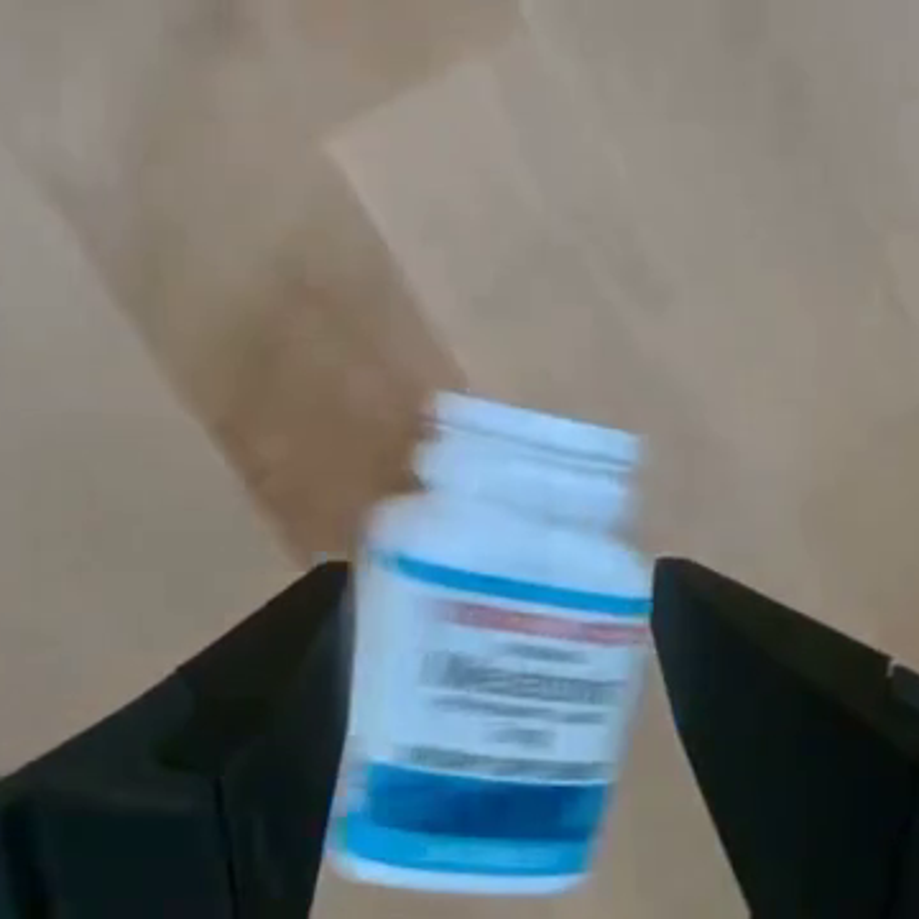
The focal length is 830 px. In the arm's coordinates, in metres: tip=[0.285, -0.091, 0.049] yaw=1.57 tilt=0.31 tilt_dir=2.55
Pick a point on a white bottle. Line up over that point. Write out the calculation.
White bottle: pixel (499, 575)
Going straight down, the gripper lands at: (464, 558)
Gap right in the picture ≈ 0.006 m
Gap up in the picture ≈ -0.003 m
Picture right, in the arm's axes = (cos(yaw), sin(yaw)) = (cos(1.57), sin(1.57)) = (0.001, 1.000)
Picture up, in the arm's axes = (-sin(yaw), cos(yaw)) = (-1.000, 0.001)
Move = gap right * picture right + gap up * picture up = 0.006 * (0.001, 1.000) + (-0.003) * (-1.000, 0.001) = (0.003, 0.006) m
Goal = tip + move = (0.285, -0.091) + (0.003, 0.006) = (0.288, -0.085) m
Length of the move = sqrt(0.003^2 + 0.006^2) = 0.007 m
Already lined up (within 0.02 m)? 0.007 < 0.02, so yes
